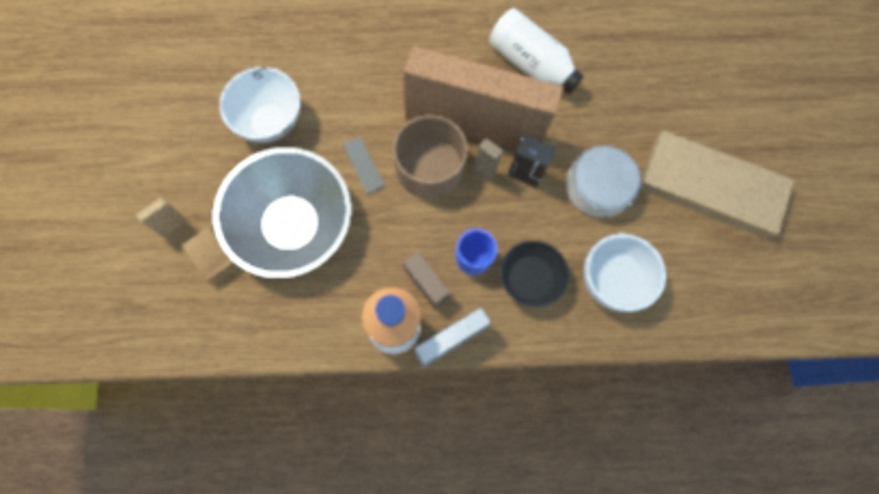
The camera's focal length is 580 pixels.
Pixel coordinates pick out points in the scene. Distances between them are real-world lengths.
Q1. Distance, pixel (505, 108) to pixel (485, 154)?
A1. 5.5 cm

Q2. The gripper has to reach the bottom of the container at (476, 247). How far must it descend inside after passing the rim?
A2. 4.3 cm

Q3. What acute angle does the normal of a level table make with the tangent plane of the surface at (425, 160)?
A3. 90°

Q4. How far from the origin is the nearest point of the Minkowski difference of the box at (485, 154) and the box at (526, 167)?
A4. 1.5 cm

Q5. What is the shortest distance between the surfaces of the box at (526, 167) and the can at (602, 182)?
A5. 2.8 cm

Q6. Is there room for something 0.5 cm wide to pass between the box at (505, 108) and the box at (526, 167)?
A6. yes

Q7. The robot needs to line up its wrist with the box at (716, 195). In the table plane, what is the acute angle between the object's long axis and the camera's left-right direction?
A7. 23°

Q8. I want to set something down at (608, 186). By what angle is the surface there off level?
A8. 0°

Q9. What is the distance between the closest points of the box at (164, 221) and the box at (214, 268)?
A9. 3.3 cm

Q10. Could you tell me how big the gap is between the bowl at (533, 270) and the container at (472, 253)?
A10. 1.0 cm

